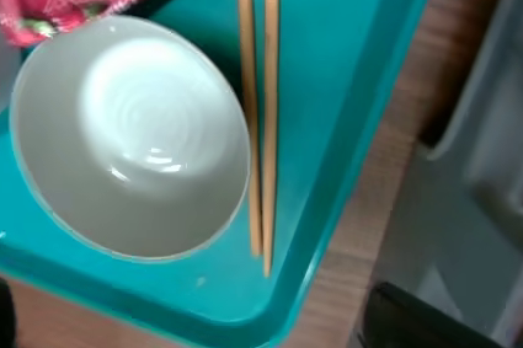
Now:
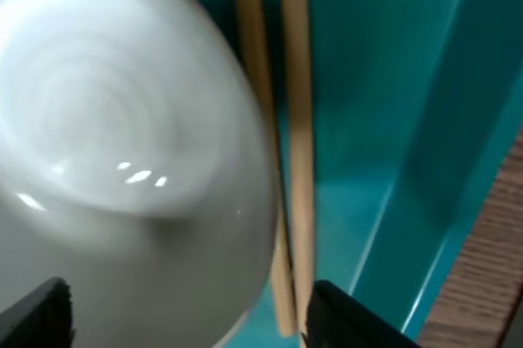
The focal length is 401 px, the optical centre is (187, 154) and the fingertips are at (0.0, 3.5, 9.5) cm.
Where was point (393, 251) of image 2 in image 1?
[315, 206]
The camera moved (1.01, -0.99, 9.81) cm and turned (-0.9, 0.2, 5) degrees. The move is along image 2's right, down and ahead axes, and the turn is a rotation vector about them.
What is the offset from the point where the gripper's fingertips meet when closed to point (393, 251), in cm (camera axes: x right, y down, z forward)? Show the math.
Same point in image 1: (315, 206)
Lens distortion: small
With the camera's turn undone = (315, 206) rotated by (0.9, -0.2, -5) degrees = (317, 188)
Parallax in x = 317 - 393 = -76 px
Pixels from centre = 317 - 187 = 130 px
Depth = (focal length * move right - pixels from centre * move ahead) / parallax = (401 * 1.01 - 130 * 9.81) / (-76) = (405.01 - 1275.3) / (-76) = -870.29 / (-76) = 11.5 cm
Right of the camera = (x - centre x) * depth / focal length = (393 - 187) * 11.5 / 401 = 5.9 cm
Down from the camera = (y - centre y) * depth / focal length = (251 - 154) * 11.5 / 401 = 2.8 cm
From the fingertips = (right, down, depth) - fingertips = (5.9, 2.8, 11.5) - (0.0, 3.5, 9.5) = (5.9, -0.7, 2.0) cm
Is that point where the fingertips would close? no
